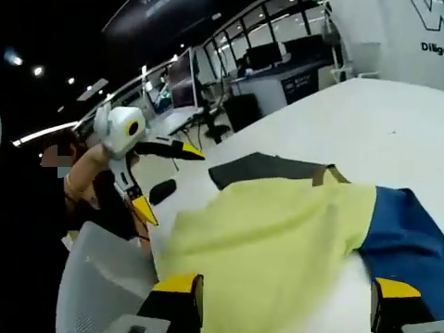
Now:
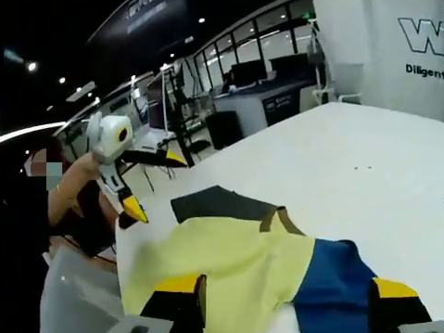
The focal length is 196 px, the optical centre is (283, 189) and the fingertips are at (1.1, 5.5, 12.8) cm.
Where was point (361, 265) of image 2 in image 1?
[420, 210]
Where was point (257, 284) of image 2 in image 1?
[320, 235]
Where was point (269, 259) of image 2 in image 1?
[330, 209]
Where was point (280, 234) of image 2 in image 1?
[336, 187]
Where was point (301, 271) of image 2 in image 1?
[367, 216]
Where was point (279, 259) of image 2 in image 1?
[341, 208]
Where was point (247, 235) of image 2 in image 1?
[300, 190]
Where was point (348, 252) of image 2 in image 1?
[406, 200]
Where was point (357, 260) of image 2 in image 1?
[416, 206]
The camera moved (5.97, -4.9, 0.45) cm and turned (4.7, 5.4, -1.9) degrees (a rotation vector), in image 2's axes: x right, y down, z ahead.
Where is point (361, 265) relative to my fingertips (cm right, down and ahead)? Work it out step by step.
Same point in image 1: (420, 210)
Lens distortion: too large to triangulate
Depth ≈ 22.6 cm
Right of the camera ≈ 10.2 cm
Down from the camera ≈ 9.8 cm
Offset = (right, down, depth) - fingertips = (10.2, 9.8, 22.6) - (1.1, 5.5, 12.8) = (9.1, 4.3, 9.8) cm
Between the fingers? no
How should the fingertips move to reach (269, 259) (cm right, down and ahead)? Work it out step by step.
Same point in image 1: (330, 209)
Lens distortion: small
Without the rotation = (330, 209) rotated by (-4.7, -5.4, 1.9) degrees = (310, 226)
Parallax in x = 310 - 269 = 41 px
Pixels from centre = 310 - 283 = 27 px
Depth = (focal length * move right - pixels from centre * move ahead) / parallax = (196 * 5.97 - 27 * 0.45) / 41 = (1170.12 - 12.15) / 41 = 1157.97 / 41 = 28.2 cm
Right of the camera ≈ -2.1 cm
Down from the camera ≈ 10.5 cm
Offset = (right, down, depth) - fingertips = (-2.1, 10.5, 28.2) - (1.1, 5.5, 12.8) = (-3.2, 5.0, 15.4) cm
Between the fingers? no
